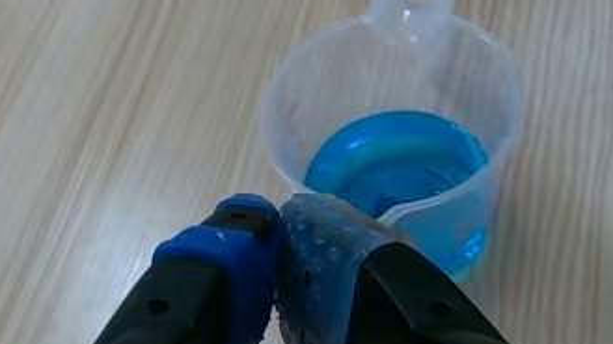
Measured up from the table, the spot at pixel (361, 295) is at 20.9 centimeters.
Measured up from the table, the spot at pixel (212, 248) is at 21.6 centimeters.
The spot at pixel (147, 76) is 0.0 centimeters above the table.
